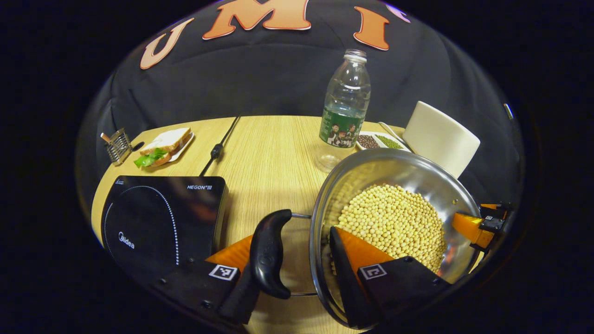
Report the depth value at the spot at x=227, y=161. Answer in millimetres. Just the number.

238

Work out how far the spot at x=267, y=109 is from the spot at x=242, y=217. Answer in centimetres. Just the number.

39.2

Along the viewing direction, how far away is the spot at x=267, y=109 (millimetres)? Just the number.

432

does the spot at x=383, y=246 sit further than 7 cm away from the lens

Yes

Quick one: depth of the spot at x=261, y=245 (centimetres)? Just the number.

8.1

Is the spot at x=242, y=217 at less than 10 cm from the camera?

No

